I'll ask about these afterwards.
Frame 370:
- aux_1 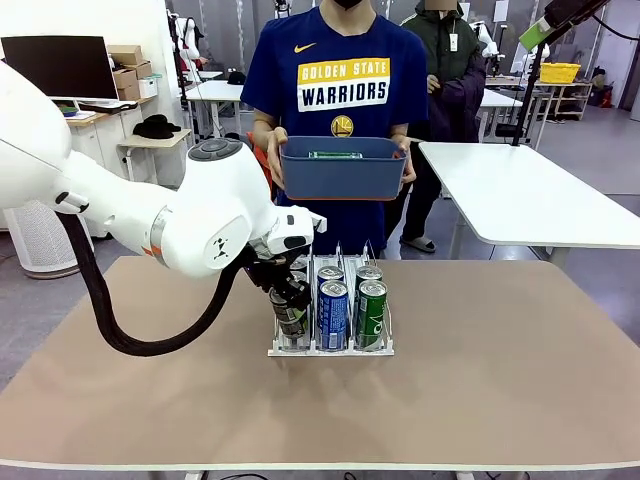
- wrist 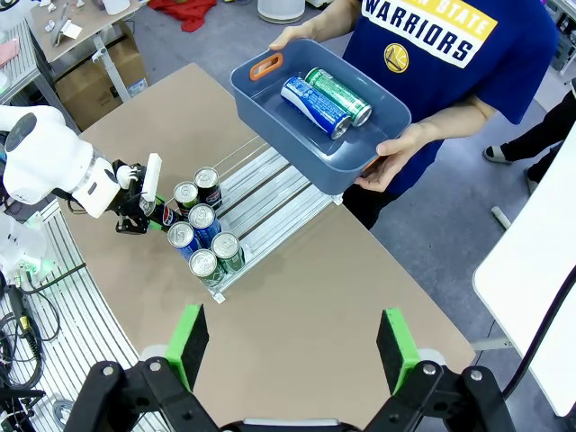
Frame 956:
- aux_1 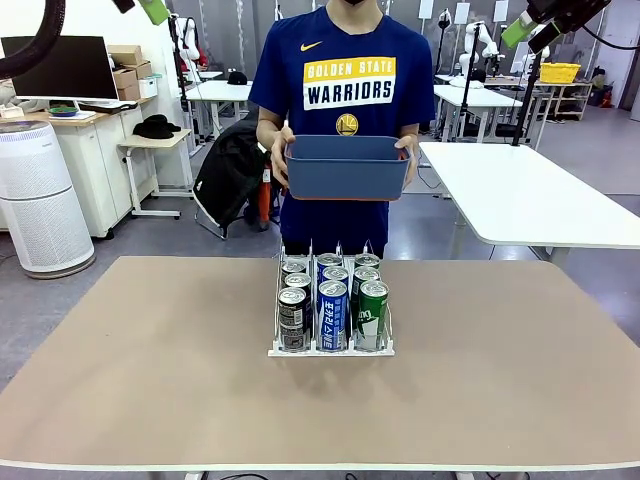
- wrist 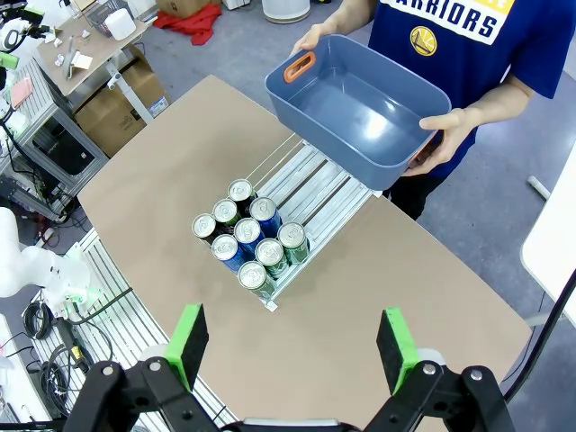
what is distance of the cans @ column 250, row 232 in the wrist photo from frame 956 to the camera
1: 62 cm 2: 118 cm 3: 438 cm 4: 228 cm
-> 1: 62 cm
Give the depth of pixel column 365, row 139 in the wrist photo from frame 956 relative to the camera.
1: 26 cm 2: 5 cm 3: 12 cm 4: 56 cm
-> 4: 56 cm
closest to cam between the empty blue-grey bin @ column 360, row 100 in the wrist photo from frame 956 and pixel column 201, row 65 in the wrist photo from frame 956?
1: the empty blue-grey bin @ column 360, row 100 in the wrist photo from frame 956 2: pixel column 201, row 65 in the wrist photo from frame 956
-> 1: the empty blue-grey bin @ column 360, row 100 in the wrist photo from frame 956
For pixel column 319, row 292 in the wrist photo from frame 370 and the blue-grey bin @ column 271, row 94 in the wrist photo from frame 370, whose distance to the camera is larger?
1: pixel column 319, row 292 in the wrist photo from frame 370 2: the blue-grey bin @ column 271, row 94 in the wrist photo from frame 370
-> 1: pixel column 319, row 292 in the wrist photo from frame 370
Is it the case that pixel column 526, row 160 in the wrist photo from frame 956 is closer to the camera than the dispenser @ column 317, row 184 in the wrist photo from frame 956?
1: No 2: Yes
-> 1: No
